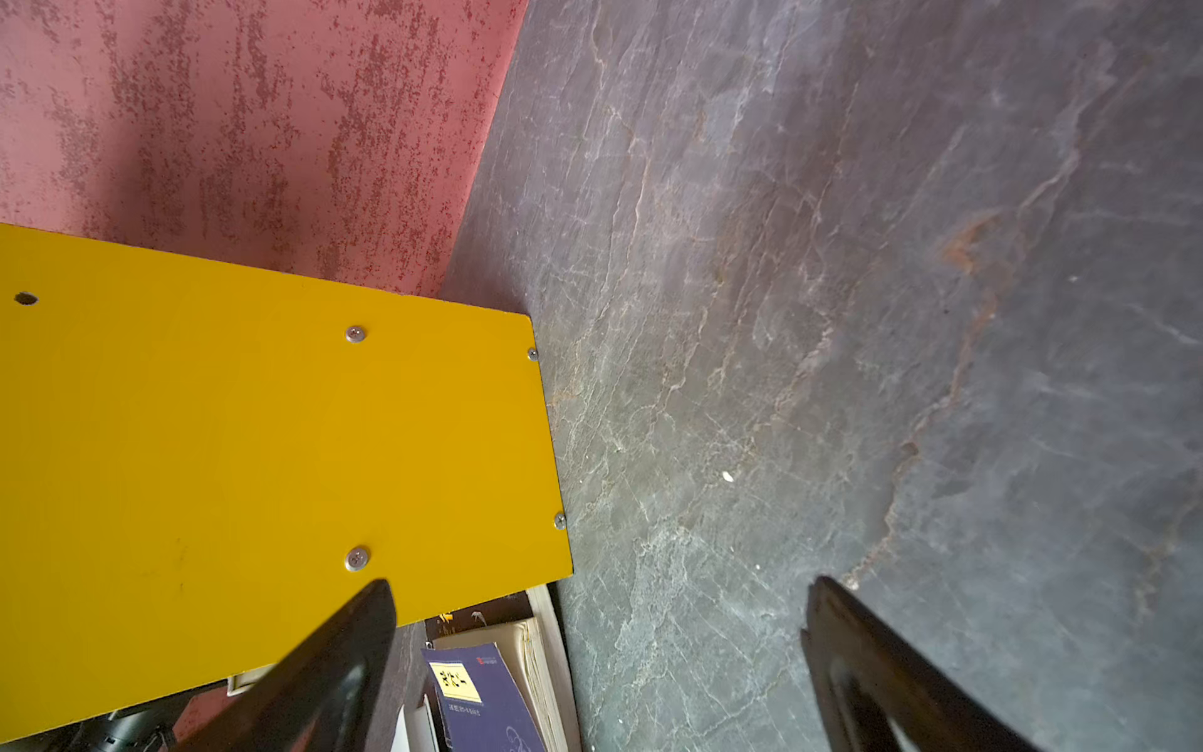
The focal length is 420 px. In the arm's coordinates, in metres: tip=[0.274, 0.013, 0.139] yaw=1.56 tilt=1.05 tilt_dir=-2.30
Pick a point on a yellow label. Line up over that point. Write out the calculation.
Yellow label: pixel (453, 677)
Going straight down, the gripper lands at: (842, 525)
Gap right in the picture ≈ -0.289 m
Gap up in the picture ≈ -0.152 m
Picture right, in the arm's axes = (cos(yaw), sin(yaw)) = (cos(1.56), sin(1.56)) = (0.011, 1.000)
Picture up, in the arm's axes = (-sin(yaw), cos(yaw)) = (-1.000, 0.011)
Move = gap right · picture right + gap up · picture up = -0.289 · (0.011, 1.000) + (-0.152) · (-1.000, 0.011) = (0.149, -0.291) m
Target = tip + move = (0.274, 0.013) + (0.149, -0.291) = (0.423, -0.278) m
Distance to move = √(0.149² + (-0.291)²) = 0.327 m
Lined up to begin with (within 0.02 m)? 0.327 ≥ 0.02, so no
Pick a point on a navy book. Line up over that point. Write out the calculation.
Navy book: pixel (486, 716)
Going straight down, the gripper lands at: (842, 525)
Gap right in the picture ≈ -0.245 m
Gap up in the picture ≈ -0.164 m
Picture right, in the arm's axes = (cos(yaw), sin(yaw)) = (cos(1.56), sin(1.56)) = (0.011, 1.000)
Picture up, in the arm's axes = (-sin(yaw), cos(yaw)) = (-1.000, 0.011)
Move = gap right · picture right + gap up · picture up = -0.245 · (0.011, 1.000) + (-0.164) · (-1.000, 0.011) = (0.161, -0.247) m
Target = tip + move = (0.274, 0.013) + (0.161, -0.247) = (0.435, -0.234) m
Distance to move = √(0.161² + (-0.247)²) = 0.295 m
Lined up to begin with (within 0.02 m)? 0.295 ≥ 0.02, so no
